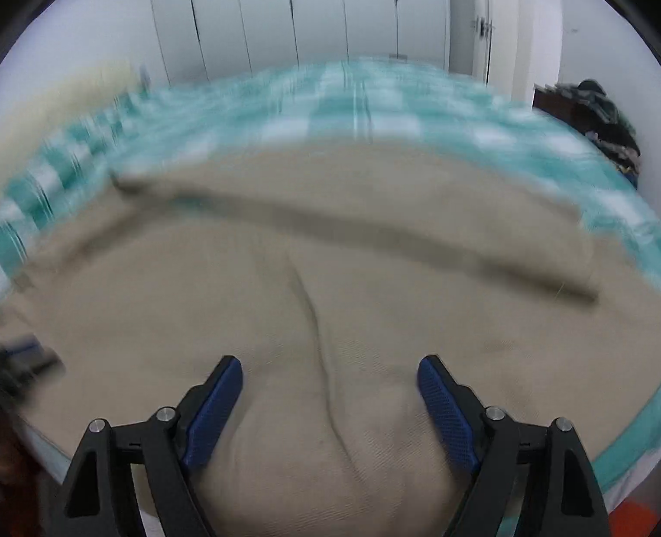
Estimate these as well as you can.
At what distance from the camera does the spot at <458, 265> appear, in millimetres? Return JSON. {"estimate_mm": 150}
I'd like the distance from the camera to the spot at <376, 274>. (in millimetres) Return JSON. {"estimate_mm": 151}
Along the viewing direction, how far away is the spot at <268, 326>, in millimetres? Return JSON. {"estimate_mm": 134}
In this picture, how far from the camera is the spot at <156, 324>, in millimetres? Return JSON. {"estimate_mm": 138}
